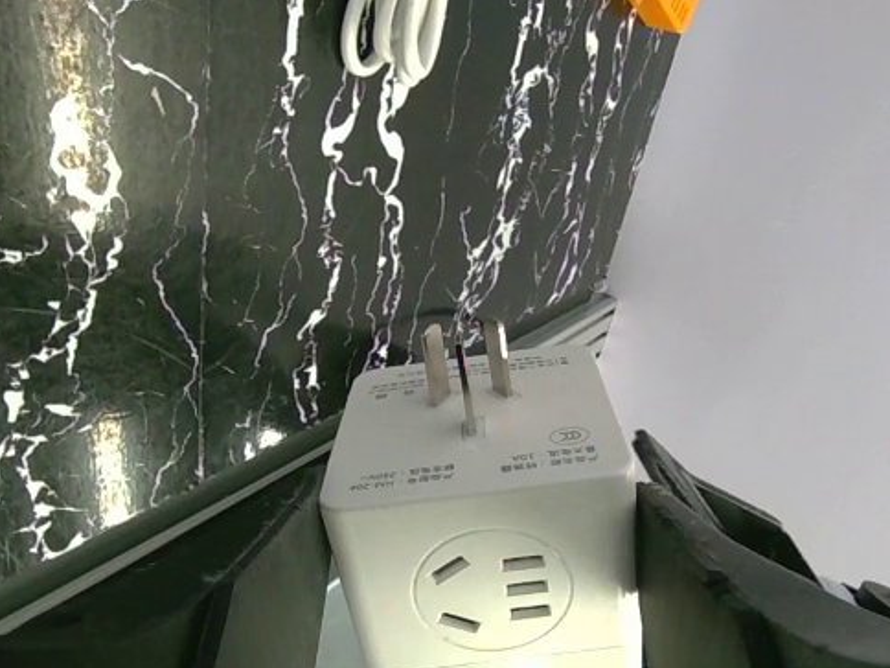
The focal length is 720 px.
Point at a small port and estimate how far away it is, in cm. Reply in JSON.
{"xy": [519, 589], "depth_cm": 13.8}
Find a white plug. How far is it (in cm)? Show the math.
Pixel: (479, 506)
Endpoints: (328, 532), (633, 499)
Span in pixels = sqrt((633 - 328)^2 + (532 - 499)^2) = 307 px
Real span ≈ 5.6 cm
Distance = focal length * real span / span in pixels = 720 * 5.6 / 307 = 13.1 cm
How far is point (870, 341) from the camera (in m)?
0.707
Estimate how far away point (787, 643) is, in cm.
7.1
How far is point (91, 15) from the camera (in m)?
0.237
